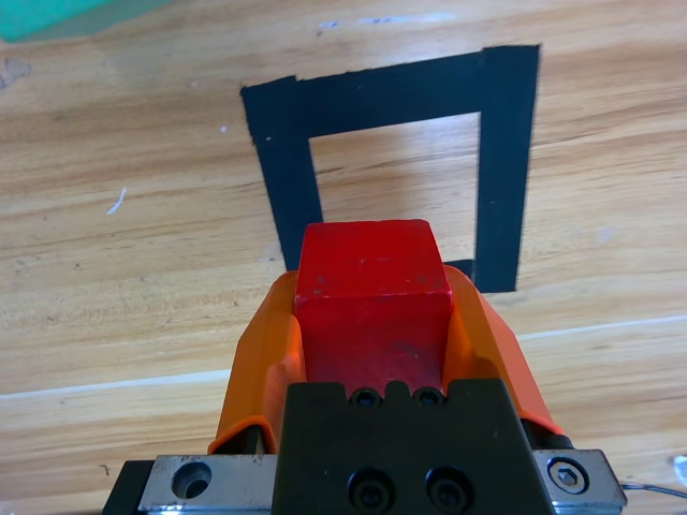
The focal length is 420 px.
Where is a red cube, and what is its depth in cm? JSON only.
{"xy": [370, 295], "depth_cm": 10.5}
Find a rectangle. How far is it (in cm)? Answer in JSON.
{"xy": [503, 161], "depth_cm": 16.1}
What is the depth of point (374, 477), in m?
0.065
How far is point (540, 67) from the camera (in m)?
0.144
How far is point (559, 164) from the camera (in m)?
0.162
